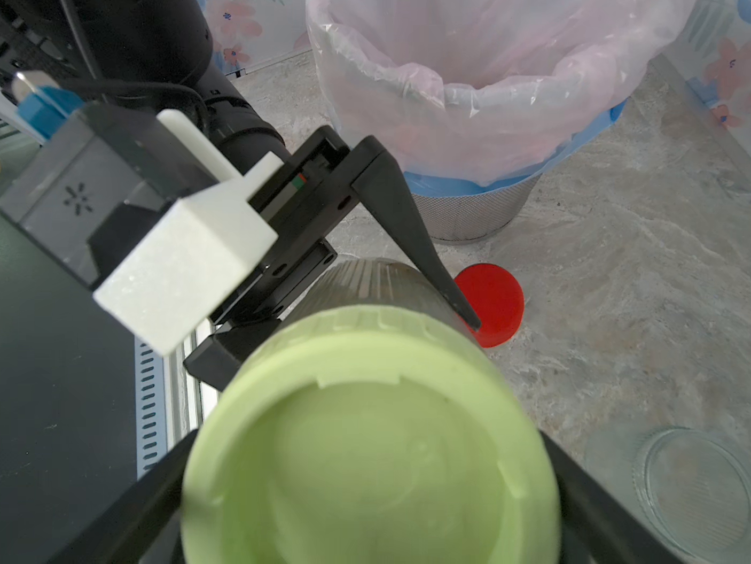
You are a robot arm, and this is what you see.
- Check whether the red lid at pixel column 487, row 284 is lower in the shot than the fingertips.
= no
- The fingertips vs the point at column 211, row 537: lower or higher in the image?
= higher
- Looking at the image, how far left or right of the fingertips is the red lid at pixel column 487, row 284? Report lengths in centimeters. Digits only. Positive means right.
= 10.5
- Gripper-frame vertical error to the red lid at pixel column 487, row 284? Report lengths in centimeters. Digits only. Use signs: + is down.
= 9.1
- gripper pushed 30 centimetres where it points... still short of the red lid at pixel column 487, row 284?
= no
